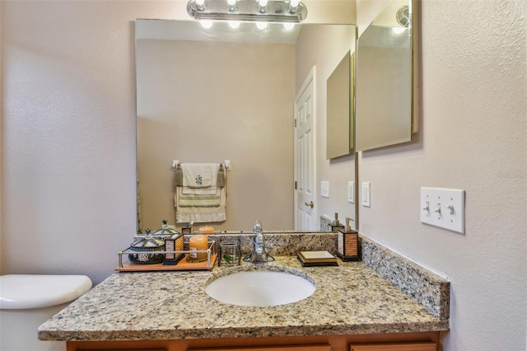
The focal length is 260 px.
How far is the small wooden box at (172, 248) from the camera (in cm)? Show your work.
Edge pixels: (174, 234), (173, 265)
Physical span ≈ 13.1 cm
Apparent span = sqrt((174 - 173)^2 + (265 - 234)^2) = 31 px
Depth = focal length * physical span / apparent span = 260 * 13.1 / 31 = 109.9 cm
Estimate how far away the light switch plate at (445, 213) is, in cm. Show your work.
Edge pixels: (442, 188), (443, 228)
Physical span ≈ 10.7 cm
Apparent span = sqrt((443 - 442)^2 + (228 - 188)^2) = 40 px
Depth = focal length * physical span / apparent span = 260 * 10.7 / 40 = 69.5 cm
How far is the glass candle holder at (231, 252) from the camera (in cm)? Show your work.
Edge pixels: (230, 240), (230, 265)
Physical span ≈ 11.3 cm
Apparent span = 265 - 240 = 25 px
Depth = focal length * physical span / apparent span = 260 * 11.3 / 25 = 117.5 cm
